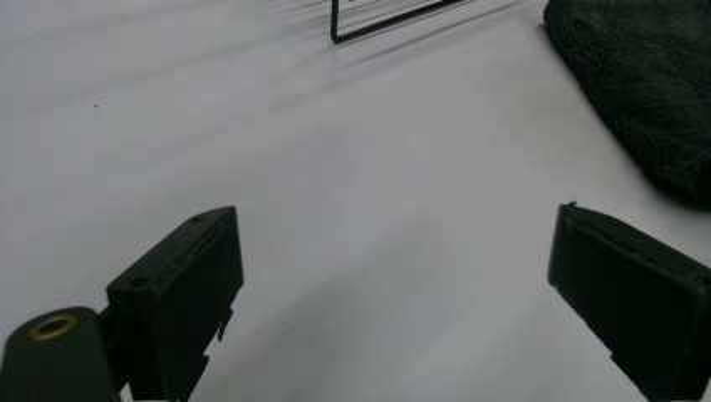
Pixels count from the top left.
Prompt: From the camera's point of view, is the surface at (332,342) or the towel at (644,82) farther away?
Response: The farther one is the towel at (644,82).

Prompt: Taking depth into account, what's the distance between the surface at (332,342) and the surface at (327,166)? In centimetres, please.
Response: Around 8.5 cm.

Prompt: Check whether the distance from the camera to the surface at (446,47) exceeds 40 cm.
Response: no

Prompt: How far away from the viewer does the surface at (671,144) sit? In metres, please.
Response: It's roughly 0.197 m from the lens.

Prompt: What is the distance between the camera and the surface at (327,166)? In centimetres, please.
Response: Roughly 18.3 cm from the viewpoint.

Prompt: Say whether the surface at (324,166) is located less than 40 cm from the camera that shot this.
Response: yes

